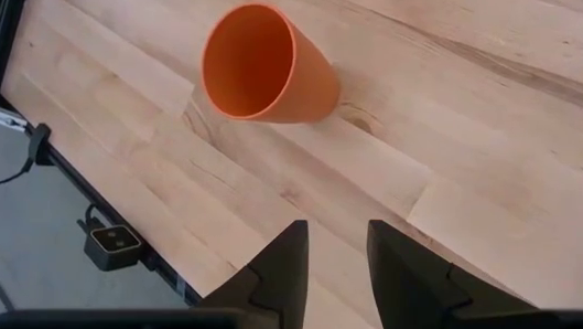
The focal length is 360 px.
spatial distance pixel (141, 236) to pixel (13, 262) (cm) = 244.2
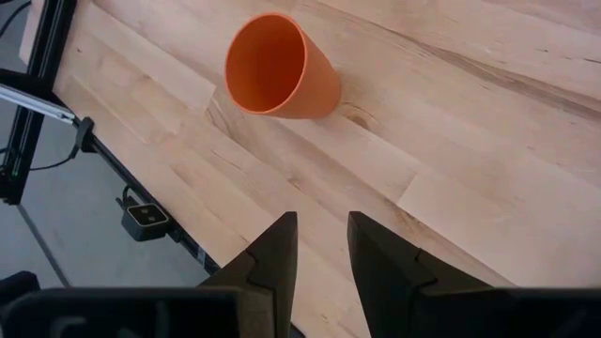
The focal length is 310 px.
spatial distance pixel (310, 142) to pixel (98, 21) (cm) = 48.1
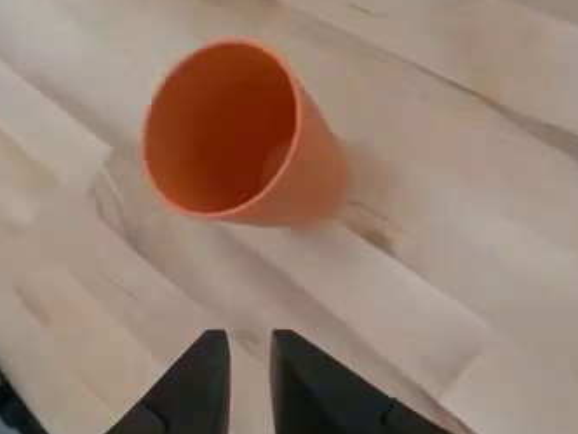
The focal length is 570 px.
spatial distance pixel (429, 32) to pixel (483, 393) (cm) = 19.0
